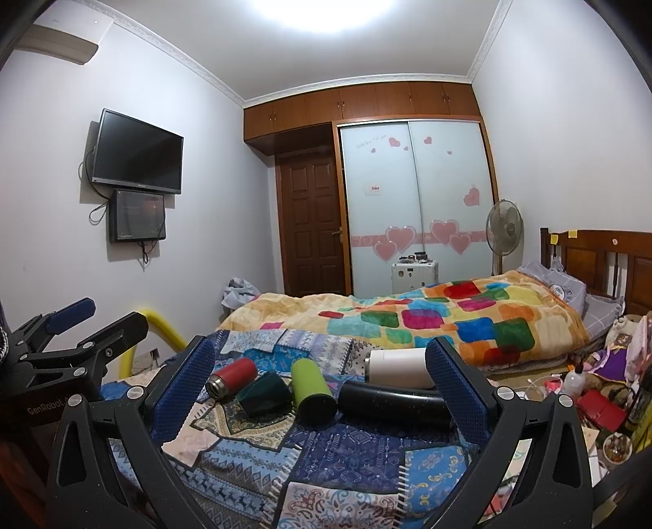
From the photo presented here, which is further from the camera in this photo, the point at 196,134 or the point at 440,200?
the point at 440,200

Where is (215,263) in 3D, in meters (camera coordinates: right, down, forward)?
(-0.867, -0.053, 1.999)

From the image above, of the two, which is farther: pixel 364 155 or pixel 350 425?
pixel 364 155

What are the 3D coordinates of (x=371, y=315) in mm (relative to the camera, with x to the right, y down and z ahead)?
(195, 172, 917)

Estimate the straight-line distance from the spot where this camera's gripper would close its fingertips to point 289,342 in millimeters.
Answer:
679

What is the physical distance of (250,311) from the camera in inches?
41.35

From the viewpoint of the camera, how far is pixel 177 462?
0.793 feet

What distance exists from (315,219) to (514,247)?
219.4 centimetres

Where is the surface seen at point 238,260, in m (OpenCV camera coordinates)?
(-0.779, -0.093, 2.349)

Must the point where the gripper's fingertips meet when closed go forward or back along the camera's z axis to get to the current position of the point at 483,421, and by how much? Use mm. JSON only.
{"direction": "back", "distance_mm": 70}

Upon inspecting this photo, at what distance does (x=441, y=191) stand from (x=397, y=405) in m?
2.208

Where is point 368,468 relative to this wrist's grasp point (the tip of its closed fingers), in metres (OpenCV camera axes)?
(0.064, 0.224, 0.121)

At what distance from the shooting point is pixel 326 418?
1.185 feet

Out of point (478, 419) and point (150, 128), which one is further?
point (150, 128)

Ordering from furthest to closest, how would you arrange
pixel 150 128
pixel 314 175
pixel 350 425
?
1. pixel 314 175
2. pixel 150 128
3. pixel 350 425

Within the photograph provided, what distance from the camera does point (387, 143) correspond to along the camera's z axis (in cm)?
213.5

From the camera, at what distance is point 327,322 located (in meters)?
0.868

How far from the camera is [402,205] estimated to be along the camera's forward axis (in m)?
2.181

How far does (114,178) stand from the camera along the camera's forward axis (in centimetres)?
93.6

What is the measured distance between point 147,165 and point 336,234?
218.7 cm

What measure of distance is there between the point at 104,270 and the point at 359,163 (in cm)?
221.9

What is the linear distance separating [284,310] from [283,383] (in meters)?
0.682

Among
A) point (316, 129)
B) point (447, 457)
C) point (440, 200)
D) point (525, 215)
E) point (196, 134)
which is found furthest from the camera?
point (316, 129)

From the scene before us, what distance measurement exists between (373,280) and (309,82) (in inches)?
85.55

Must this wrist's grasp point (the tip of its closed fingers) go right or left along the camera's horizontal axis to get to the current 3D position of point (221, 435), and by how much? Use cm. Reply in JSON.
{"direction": "left", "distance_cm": 16.3}

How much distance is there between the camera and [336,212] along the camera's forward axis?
9.569 ft

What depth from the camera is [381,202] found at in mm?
2233
